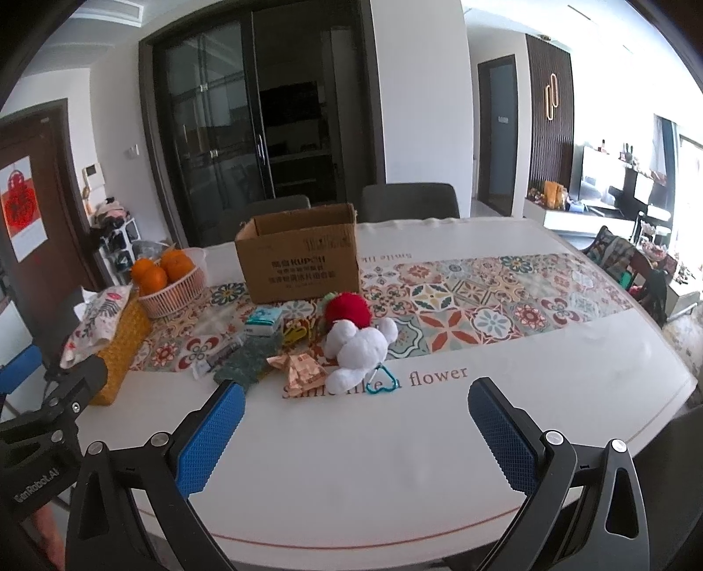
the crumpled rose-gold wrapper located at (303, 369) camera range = 38 centimeters.
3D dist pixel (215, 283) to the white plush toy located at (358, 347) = 49 centimeters.
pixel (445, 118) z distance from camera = 133 centimeters.
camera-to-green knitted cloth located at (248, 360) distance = 40 centimeters.
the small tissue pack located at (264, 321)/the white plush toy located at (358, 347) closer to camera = The white plush toy.
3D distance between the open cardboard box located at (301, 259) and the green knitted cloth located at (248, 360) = 21 centimeters.
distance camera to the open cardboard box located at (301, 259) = 50 centimeters.
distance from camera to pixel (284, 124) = 298 centimeters.
